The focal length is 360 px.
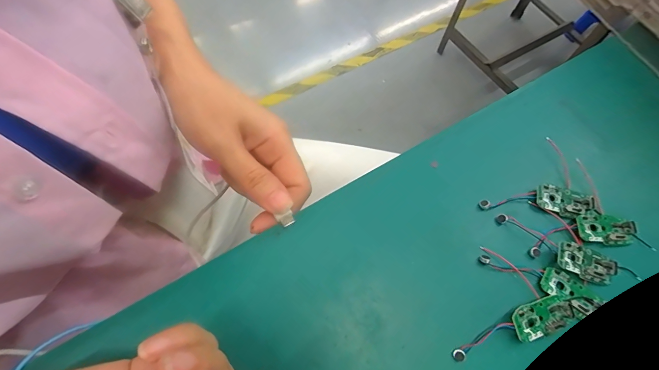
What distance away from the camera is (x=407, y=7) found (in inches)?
57.13

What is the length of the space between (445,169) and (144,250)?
23.8 cm

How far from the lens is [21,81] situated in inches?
5.90

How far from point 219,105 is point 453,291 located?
0.592 ft

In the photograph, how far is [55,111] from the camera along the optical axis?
0.526 ft

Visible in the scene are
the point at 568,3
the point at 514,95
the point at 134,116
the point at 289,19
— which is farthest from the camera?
the point at 289,19

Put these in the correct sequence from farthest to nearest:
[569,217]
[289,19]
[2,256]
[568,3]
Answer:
1. [289,19]
2. [568,3]
3. [569,217]
4. [2,256]

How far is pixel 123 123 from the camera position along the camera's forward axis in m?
0.19

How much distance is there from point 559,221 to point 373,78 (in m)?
1.09

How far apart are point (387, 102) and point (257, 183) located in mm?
1079

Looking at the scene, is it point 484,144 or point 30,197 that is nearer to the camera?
point 30,197

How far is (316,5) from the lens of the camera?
60.09 inches

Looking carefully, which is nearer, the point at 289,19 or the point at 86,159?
the point at 86,159

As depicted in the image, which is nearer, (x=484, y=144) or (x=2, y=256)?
(x=2, y=256)

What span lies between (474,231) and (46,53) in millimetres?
245

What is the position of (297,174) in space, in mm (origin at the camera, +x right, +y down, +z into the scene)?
(-21, -7, 232)

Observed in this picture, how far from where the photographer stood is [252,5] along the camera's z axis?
1.56m

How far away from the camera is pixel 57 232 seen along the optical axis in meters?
0.18

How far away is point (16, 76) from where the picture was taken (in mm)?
149

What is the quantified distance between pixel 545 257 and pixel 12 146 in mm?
280

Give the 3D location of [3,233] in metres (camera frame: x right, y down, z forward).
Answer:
(-0.144, 0.022, 0.157)

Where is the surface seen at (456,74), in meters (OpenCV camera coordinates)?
(0.444, -0.388, 1.245)

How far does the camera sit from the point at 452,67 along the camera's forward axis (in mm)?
1265
